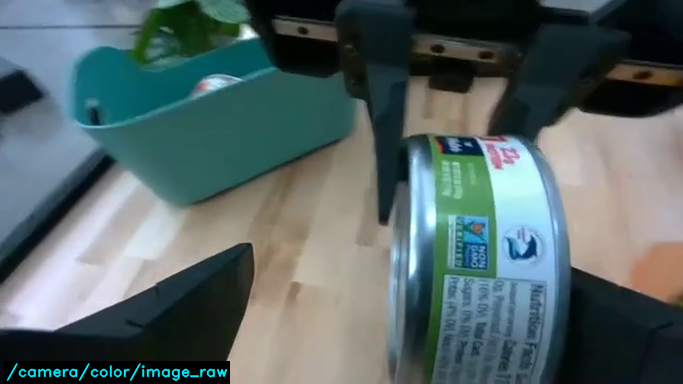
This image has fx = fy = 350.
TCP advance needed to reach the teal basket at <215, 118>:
196 mm
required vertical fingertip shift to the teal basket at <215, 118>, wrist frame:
up by 17 mm
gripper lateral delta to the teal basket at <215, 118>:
left by 119 mm
